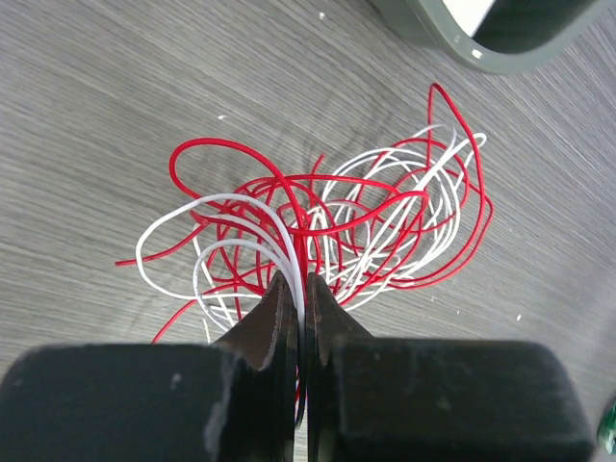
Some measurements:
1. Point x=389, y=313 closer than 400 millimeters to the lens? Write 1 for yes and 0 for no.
1
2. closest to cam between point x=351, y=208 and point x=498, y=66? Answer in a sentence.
In the depth comparison of point x=351, y=208 and point x=498, y=66, the closer one is point x=498, y=66.
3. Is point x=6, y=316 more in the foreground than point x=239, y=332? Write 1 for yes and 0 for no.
0
